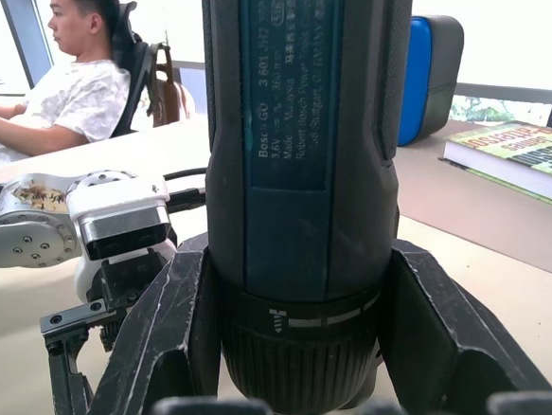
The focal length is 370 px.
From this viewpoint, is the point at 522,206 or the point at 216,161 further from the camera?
the point at 522,206

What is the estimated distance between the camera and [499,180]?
458mm

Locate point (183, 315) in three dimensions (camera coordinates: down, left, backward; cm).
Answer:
(1.8, 1.5, -6.1)

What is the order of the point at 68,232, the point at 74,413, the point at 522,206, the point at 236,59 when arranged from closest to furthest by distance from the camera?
the point at 236,59 < the point at 74,413 < the point at 68,232 < the point at 522,206

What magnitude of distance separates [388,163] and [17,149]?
1239 mm

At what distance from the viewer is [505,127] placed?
0.561m

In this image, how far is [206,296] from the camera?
7.1cm

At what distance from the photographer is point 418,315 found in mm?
67

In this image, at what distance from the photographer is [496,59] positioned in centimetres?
83.0

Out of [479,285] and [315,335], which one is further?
[479,285]

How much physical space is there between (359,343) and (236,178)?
43 mm

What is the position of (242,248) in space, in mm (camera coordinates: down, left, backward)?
(8, 6, -68)

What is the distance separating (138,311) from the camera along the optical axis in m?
0.063

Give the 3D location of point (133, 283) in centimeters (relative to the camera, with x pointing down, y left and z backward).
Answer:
(4.0, 7.5, -19.3)

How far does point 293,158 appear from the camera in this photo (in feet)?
0.203

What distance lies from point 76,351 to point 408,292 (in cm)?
18.5

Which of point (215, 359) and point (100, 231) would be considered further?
point (100, 231)

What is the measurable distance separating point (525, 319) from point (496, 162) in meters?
0.271

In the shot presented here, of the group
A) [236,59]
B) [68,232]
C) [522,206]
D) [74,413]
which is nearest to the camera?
[236,59]

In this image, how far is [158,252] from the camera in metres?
0.198

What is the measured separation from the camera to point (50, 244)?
0.249 meters

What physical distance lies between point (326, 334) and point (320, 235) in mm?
22
